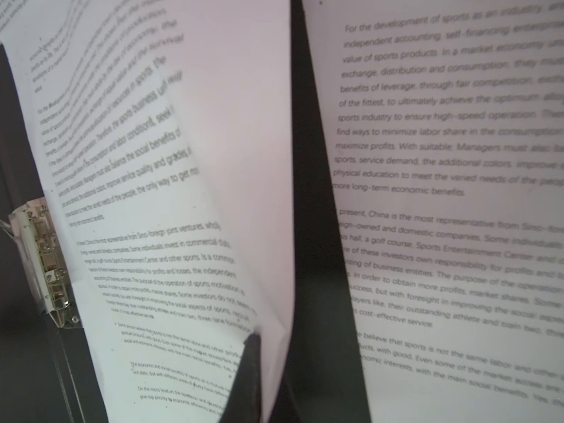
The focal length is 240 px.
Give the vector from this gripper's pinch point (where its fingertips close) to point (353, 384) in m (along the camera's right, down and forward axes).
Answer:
(0.051, 0.042, 0.047)

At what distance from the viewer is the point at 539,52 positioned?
0.353 ft

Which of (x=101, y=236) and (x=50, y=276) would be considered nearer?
(x=101, y=236)

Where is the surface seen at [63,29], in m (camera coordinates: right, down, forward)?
(-0.130, -0.101, 0.129)

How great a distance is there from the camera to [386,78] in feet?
0.386

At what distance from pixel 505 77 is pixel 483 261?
76mm

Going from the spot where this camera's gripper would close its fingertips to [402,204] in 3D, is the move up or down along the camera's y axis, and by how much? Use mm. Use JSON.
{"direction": "up", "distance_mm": 54}

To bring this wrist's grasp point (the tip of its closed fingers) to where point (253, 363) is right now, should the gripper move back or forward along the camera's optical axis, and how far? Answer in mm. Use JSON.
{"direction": "back", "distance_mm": 18}

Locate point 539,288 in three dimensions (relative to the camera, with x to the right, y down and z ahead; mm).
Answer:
(115, 32, 119)

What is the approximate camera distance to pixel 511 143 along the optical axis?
0.113 meters

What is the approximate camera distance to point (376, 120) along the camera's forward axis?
4.75 inches

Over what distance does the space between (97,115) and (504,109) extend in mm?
192

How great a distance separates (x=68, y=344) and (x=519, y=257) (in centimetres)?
30.1

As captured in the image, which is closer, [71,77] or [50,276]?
[71,77]

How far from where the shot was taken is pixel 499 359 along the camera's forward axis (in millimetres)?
125

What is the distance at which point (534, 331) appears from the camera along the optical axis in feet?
0.397

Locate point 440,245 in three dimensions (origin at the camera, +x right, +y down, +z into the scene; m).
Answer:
(0.076, 0.016, 0.123)

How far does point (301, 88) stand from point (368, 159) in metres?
0.048

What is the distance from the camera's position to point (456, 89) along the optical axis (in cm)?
11.4

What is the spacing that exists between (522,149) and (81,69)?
21.9 centimetres

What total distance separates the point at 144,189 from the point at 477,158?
15.3 centimetres

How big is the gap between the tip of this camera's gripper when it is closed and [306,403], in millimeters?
85

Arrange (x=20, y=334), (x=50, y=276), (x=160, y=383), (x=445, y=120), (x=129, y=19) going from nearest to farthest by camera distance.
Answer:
(x=129, y=19)
(x=445, y=120)
(x=160, y=383)
(x=50, y=276)
(x=20, y=334)

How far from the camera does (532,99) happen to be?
110 millimetres

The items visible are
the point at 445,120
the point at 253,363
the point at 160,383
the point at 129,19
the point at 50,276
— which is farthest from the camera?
the point at 50,276

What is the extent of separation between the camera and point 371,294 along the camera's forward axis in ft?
0.434
